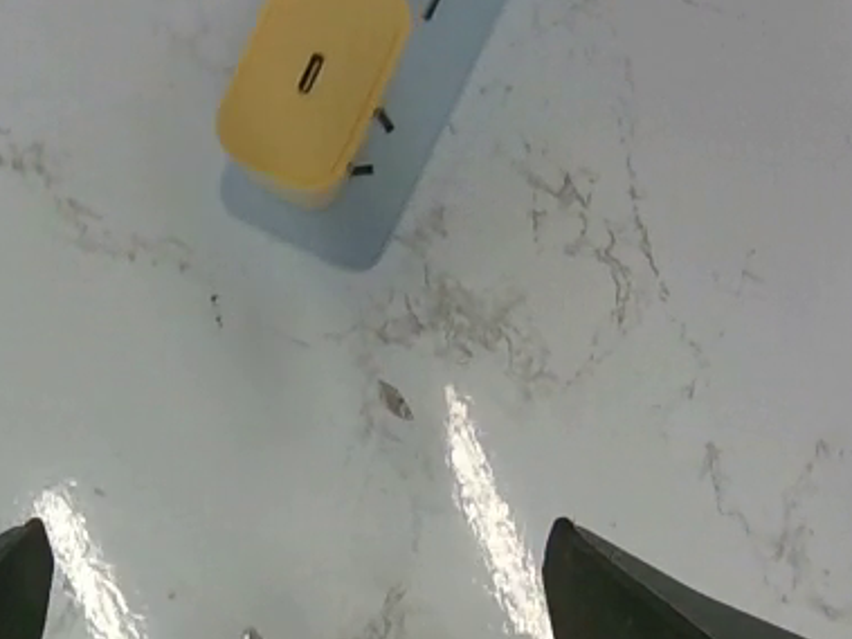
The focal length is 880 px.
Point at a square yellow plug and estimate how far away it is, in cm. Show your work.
Pixel: (333, 30)
Edge pixels: (245, 47), (379, 105)
Apparent size = √((379 − 245)² + (105 − 47)²) = 146 px
Actual size ≈ 2.8 cm
Depth = focal length × actual size / apparent size = 880 × 2.8 / 146 = 16.9 cm
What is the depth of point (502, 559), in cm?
25.4
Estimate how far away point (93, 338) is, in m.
0.24
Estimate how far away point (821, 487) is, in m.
0.25
